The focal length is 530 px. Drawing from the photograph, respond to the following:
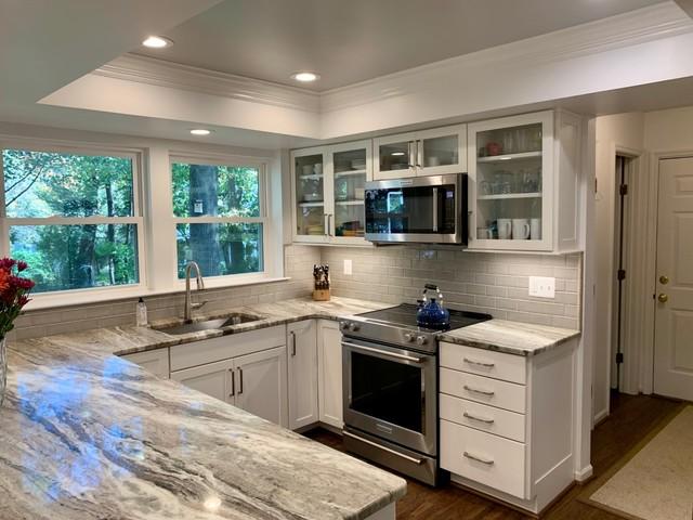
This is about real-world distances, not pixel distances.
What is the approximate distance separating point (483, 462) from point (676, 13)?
225cm

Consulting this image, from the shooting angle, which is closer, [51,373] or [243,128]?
[51,373]

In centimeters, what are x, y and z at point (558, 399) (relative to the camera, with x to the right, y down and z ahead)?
(116, 76, 290)

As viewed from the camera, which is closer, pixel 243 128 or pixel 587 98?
pixel 587 98

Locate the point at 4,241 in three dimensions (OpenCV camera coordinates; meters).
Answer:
(-1.92, -0.11, 2.98)

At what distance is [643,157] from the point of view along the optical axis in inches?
171

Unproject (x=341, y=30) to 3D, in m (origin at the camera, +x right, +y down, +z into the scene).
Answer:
(-0.02, -1.04, 2.42)

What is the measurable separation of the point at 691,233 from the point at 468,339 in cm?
261

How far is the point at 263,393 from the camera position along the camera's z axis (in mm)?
3432

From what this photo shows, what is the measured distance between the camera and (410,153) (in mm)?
3363

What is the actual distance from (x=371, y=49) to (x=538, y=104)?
89 centimetres

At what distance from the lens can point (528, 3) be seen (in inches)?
84.4

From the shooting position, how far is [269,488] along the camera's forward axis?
1271 millimetres

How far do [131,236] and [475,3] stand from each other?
2.53 m

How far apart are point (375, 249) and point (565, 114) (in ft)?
5.60

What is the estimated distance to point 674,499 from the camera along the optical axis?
287 cm

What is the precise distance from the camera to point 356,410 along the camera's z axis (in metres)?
3.41

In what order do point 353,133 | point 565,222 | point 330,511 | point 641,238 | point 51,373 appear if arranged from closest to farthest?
point 330,511
point 51,373
point 565,222
point 353,133
point 641,238

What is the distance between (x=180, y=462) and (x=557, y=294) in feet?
7.82

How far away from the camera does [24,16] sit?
4.60 feet

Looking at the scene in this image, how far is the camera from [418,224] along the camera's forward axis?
3258 millimetres

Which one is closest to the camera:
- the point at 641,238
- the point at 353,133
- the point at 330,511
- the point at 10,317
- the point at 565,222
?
the point at 330,511

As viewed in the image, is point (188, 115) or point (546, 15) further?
point (188, 115)
